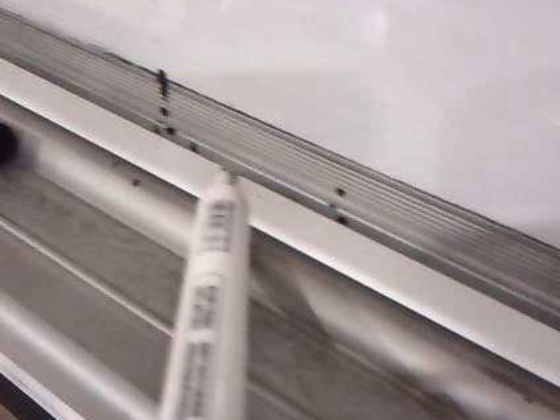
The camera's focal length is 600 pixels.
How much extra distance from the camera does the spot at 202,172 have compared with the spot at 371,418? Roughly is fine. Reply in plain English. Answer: Around 5 cm deeper.
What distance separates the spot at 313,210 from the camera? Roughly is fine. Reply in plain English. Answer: 16 cm from the camera.
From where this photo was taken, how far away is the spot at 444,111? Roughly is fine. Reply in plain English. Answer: About 13 cm from the camera.
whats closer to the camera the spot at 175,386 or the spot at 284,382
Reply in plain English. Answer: That would be the spot at 175,386.
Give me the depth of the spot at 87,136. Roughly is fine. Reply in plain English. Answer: Maybe 20 cm.
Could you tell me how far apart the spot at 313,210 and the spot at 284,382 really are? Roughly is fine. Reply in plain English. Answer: My estimate is 5 cm.
